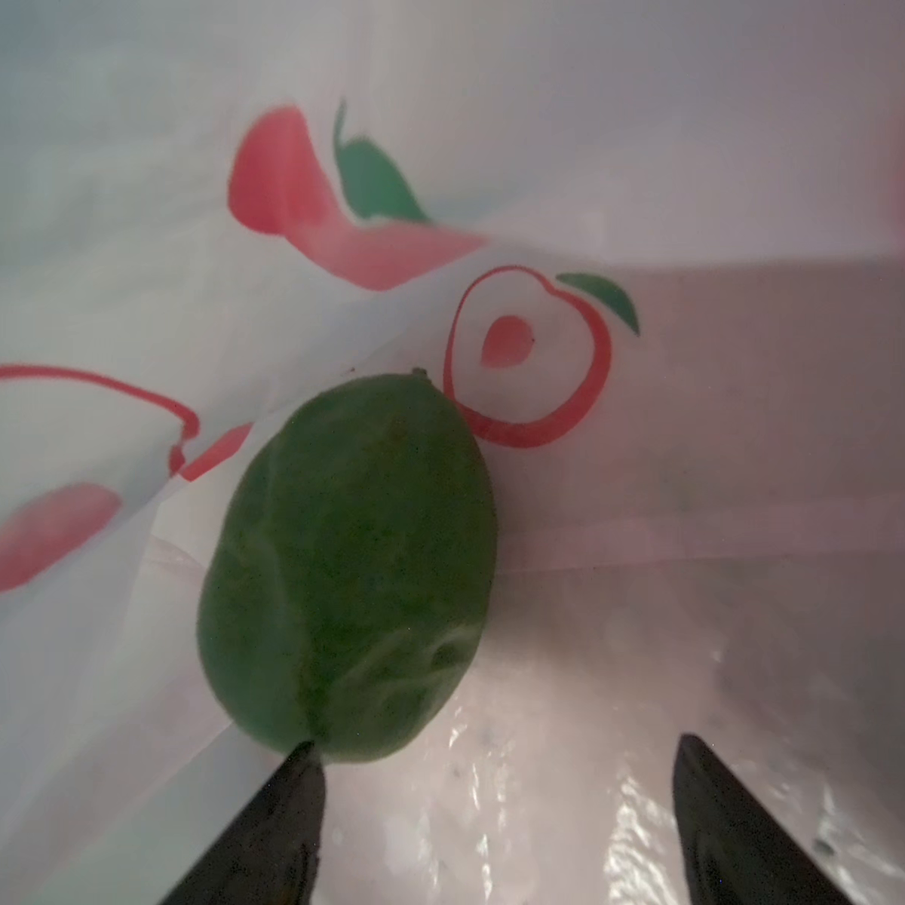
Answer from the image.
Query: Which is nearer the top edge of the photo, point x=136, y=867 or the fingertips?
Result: the fingertips
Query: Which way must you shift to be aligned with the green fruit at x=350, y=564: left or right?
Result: left
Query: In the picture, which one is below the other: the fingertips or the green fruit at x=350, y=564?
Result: the fingertips
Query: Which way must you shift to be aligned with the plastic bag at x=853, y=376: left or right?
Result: right
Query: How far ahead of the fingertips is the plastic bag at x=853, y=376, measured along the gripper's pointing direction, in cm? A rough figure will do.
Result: 3 centimetres
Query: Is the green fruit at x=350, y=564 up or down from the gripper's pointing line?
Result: up
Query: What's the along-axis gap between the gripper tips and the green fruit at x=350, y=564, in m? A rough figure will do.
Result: 0.02 metres
